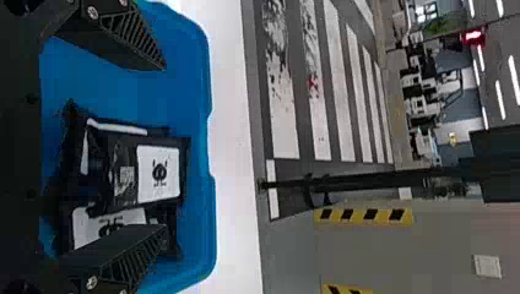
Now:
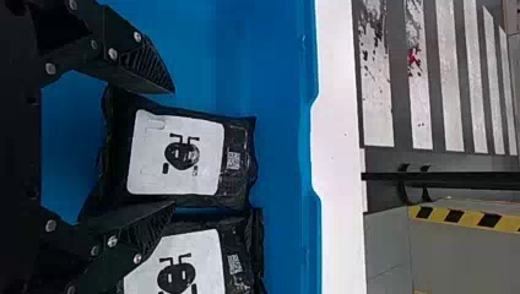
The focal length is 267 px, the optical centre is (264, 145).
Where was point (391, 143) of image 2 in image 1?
[297, 156]
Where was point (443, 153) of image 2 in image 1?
[339, 163]
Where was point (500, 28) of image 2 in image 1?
[376, 64]
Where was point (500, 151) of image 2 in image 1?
[381, 160]
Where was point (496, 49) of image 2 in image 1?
[373, 79]
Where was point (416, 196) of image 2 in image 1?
[319, 200]
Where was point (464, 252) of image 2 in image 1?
[355, 243]
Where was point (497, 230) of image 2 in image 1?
[376, 222]
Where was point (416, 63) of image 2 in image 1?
[314, 86]
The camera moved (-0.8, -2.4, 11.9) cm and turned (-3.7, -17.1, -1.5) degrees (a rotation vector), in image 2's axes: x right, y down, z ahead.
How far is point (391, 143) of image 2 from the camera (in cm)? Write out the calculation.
In image 1: (297, 156)
Lens distortion: small
With the camera's turn undone = (297, 156) rotated by (3.7, 17.1, 1.5) degrees = (384, 141)
Parallax in x = 384 - 391 = -7 px, too small to triangulate
Depth ~ 196.8 cm
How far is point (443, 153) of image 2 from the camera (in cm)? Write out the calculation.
In image 1: (339, 163)
Lens distortion: small
With the camera's turn undone = (339, 163) rotated by (3.7, 17.1, 1.5) degrees = (435, 150)
Parallax in x = 435 - 443 = -8 px, too small to triangulate
Depth ~ 256.3 cm
